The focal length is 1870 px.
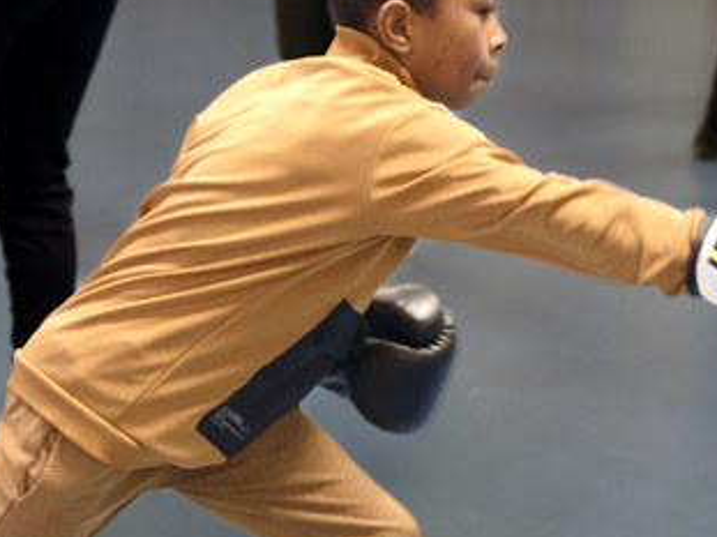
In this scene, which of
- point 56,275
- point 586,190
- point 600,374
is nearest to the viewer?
point 586,190

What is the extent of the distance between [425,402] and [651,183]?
2578 mm

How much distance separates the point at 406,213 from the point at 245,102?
0.21 m

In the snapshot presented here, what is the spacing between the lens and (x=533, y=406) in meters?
3.20

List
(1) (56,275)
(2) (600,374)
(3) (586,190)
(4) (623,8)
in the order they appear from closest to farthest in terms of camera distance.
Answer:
1. (3) (586,190)
2. (1) (56,275)
3. (2) (600,374)
4. (4) (623,8)

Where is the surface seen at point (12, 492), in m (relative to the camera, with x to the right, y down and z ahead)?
(-0.32, 0.21, 1.72)

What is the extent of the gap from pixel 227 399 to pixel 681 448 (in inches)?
58.5

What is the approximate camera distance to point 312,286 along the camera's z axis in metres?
1.69

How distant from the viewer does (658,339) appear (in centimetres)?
352

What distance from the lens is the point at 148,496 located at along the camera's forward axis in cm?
285

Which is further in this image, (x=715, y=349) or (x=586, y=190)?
(x=715, y=349)

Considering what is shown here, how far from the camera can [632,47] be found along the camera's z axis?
5.91 metres

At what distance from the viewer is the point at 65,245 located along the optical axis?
2.81m

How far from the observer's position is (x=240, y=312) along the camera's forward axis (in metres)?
1.68

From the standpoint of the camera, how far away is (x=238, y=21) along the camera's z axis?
604 centimetres

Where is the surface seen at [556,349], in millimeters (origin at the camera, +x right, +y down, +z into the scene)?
(367, 150, 3457)

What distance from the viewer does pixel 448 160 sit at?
62.2 inches

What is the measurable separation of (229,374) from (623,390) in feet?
5.49

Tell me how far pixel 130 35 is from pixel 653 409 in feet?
10.0

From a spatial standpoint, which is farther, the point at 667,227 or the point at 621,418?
the point at 621,418

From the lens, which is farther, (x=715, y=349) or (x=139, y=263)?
(x=715, y=349)

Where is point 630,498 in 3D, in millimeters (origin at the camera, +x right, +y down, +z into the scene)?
(416, 352, 2848)

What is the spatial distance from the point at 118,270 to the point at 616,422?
1575mm
